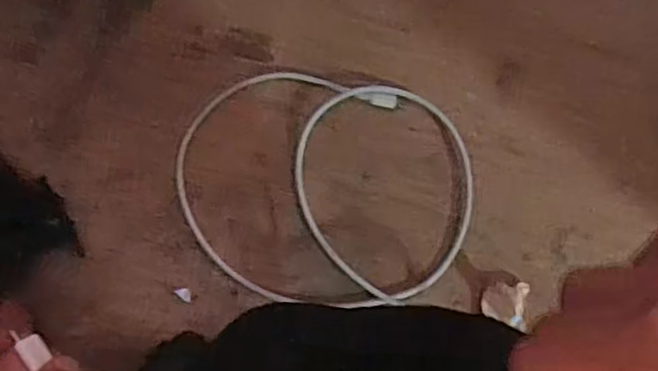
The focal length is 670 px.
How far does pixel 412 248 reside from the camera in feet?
1.525

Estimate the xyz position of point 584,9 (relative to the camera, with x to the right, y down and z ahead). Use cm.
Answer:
(19.3, -13.3, 50.5)

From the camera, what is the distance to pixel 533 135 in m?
0.484

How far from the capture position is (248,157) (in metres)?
0.467

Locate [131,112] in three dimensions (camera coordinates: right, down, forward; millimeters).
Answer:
(-138, -51, 464)

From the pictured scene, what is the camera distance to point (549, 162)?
1.584 feet

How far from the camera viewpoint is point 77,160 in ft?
1.488

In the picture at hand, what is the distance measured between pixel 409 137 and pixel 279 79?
10.2 centimetres

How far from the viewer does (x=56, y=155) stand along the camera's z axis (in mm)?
451

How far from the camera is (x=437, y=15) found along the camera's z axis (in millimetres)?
487

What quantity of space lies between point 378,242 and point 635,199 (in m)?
0.189

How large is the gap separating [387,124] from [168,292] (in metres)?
0.192

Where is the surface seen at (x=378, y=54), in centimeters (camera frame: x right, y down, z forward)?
(3.6, -9.4, 48.1)

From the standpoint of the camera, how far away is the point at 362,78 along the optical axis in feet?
1.569

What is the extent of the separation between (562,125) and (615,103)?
4.4cm

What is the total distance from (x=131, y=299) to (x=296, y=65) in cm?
20.0

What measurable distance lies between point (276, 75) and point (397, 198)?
123 millimetres

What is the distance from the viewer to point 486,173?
0.473 m
